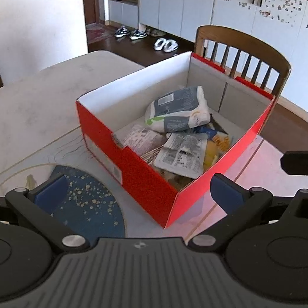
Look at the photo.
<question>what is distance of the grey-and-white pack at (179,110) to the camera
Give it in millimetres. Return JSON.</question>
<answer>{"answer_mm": 391}</answer>
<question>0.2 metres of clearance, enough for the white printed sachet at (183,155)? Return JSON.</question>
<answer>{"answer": true}</answer>
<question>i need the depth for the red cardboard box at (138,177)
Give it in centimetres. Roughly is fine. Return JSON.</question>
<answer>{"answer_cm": 27}</answer>
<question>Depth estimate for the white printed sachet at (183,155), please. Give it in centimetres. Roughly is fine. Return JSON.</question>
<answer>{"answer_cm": 31}</answer>
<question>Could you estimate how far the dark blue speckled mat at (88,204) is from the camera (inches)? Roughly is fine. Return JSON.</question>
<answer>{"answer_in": 12}</answer>
